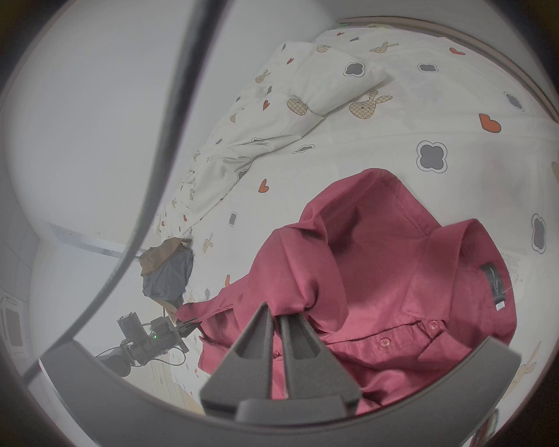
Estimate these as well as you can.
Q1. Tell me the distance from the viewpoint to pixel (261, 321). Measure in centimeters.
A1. about 6.7 cm

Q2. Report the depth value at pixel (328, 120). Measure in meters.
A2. about 0.276 m

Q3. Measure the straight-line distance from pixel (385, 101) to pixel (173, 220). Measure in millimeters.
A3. about 1206 mm

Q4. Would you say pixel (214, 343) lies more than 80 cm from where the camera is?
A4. no

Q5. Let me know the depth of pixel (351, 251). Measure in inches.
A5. about 7.1 in

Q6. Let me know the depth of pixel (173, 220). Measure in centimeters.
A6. about 92.7 cm

